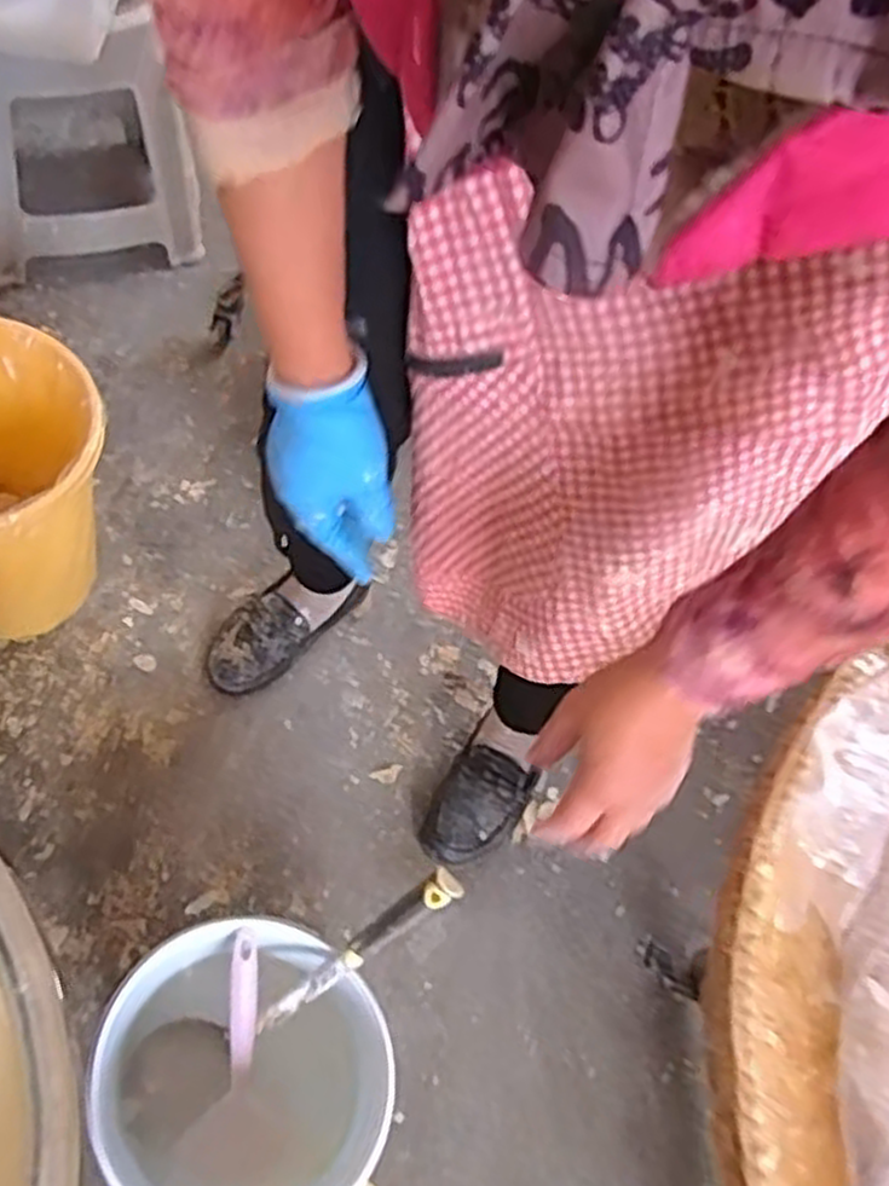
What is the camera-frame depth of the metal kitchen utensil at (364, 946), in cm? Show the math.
Edges: (259, 1016), (456, 879)
Real span parallel to the image plane ≈ 19.1 cm
Span in the image = √((456 - 259)² + (1016 - 879)²) = 240 px
Focal length ≈ 910 px
Depth = focal length × real span / span in the image = 910 × 19.1 / 240 = 72.4 cm
